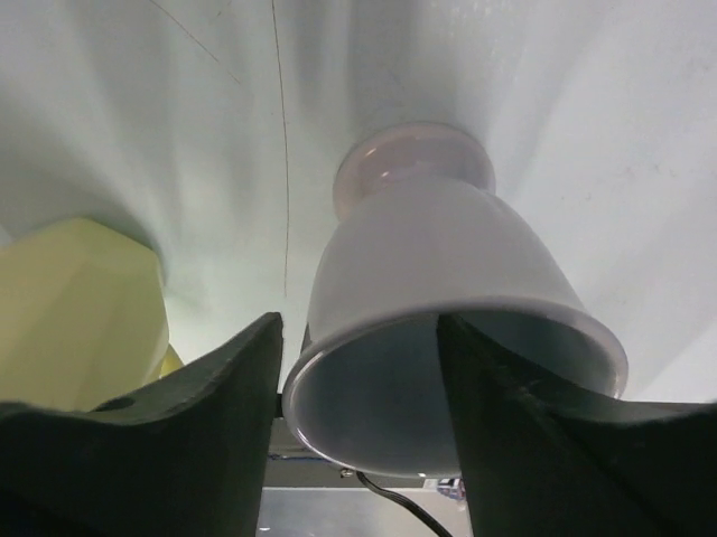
When point x=163, y=344 and point x=309, y=66 are compared by camera distance, the farther is point x=163, y=344.
Point x=659, y=171 and point x=163, y=344 sit about 8.5 inches from each other.
Point x=248, y=243 is at a depth of 7.7 inches.
Out of point x=50, y=399 and point x=541, y=204, closest to the camera is point x=50, y=399.
The camera is separated from point x=659, y=171 by 6.9 inches.
From where the picture was taken, point x=369, y=462 is about 5.2 inches away.
